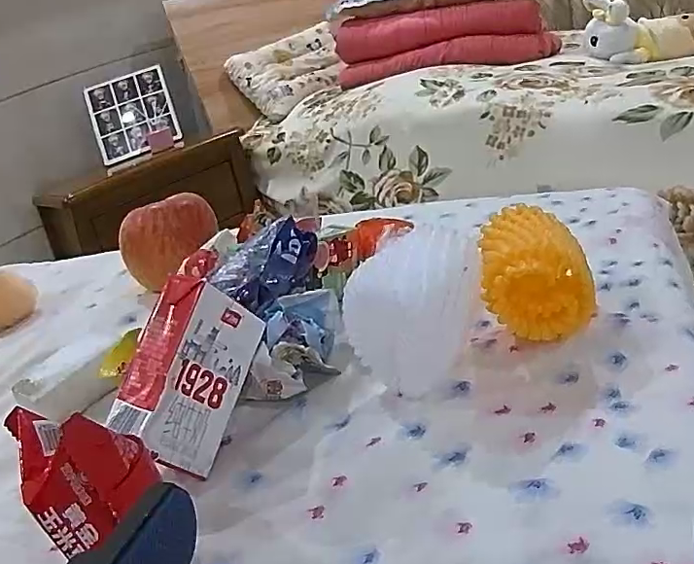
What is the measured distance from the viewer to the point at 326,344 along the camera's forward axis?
323mm

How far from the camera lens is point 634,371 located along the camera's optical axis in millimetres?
257

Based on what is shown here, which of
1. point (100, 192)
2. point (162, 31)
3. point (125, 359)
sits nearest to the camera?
point (125, 359)

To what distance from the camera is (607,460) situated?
0.694ft

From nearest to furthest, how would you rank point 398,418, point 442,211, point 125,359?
point 398,418
point 125,359
point 442,211

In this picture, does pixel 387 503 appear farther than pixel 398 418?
No

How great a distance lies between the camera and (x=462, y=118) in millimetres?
1157

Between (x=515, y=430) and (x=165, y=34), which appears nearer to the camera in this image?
(x=515, y=430)

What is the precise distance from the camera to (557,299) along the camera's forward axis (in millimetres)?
265

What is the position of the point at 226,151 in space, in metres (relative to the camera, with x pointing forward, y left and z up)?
(1.548, 0.324, 0.345)

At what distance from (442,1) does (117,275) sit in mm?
1196

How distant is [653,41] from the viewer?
1205 millimetres

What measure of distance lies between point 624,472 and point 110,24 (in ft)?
6.149

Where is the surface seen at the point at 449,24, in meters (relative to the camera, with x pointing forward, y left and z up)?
(1.425, -0.243, 0.664)

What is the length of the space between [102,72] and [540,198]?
5.161ft

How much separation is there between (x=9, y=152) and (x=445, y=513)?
5.579 feet

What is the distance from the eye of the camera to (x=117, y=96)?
156.2 cm

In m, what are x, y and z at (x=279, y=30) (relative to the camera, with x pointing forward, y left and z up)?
(1.883, 0.248, 0.838)

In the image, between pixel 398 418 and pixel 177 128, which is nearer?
pixel 398 418

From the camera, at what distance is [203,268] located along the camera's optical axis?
15.52 inches

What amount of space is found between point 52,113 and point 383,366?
65.21 inches

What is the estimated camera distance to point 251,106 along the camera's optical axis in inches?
69.61

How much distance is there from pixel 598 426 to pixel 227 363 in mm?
171
